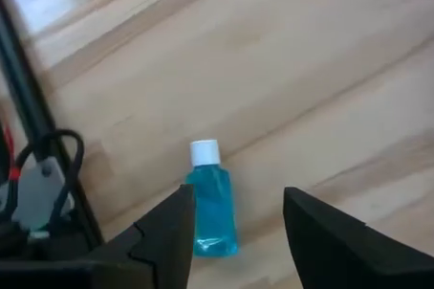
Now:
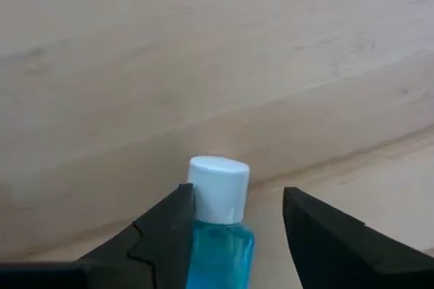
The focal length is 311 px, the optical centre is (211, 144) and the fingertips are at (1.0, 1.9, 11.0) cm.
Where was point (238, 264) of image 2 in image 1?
[221, 188]
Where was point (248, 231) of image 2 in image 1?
[224, 169]
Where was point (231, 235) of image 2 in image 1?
[214, 169]
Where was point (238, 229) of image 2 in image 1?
[218, 167]
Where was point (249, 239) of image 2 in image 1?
[226, 174]
